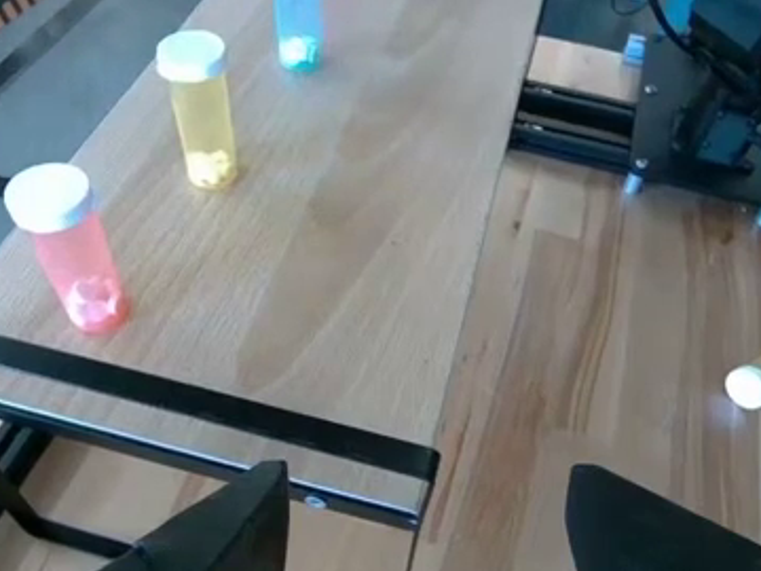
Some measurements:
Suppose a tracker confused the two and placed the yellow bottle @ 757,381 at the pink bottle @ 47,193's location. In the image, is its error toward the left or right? left
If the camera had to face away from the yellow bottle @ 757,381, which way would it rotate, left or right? left
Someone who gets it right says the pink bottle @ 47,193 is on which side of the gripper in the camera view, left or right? left
